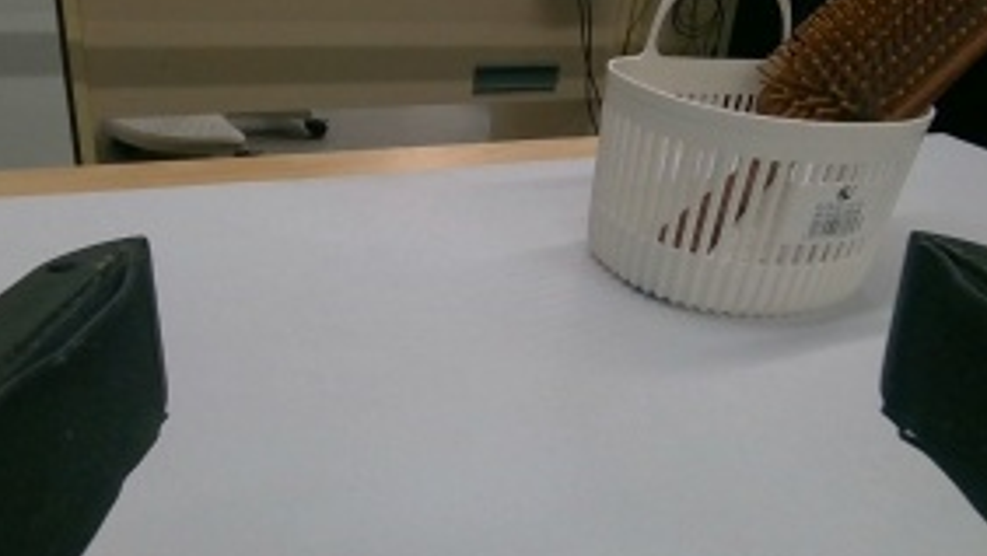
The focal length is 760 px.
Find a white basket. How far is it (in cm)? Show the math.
Position in the image: (743, 197)
Edge pixels: (607, 87), (891, 206)
Size in pixels = sqrt((891 - 607)^2 + (206 - 87)^2) = 308 px
True size: about 14.3 cm
Depth = focal length * true size / size in pixels = 760 * 14.3 / 308 = 35.3 cm
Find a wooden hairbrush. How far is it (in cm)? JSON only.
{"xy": [876, 54], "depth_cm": 37.7}
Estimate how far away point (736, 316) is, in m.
0.37
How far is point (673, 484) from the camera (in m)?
0.26
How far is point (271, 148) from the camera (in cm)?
216.3
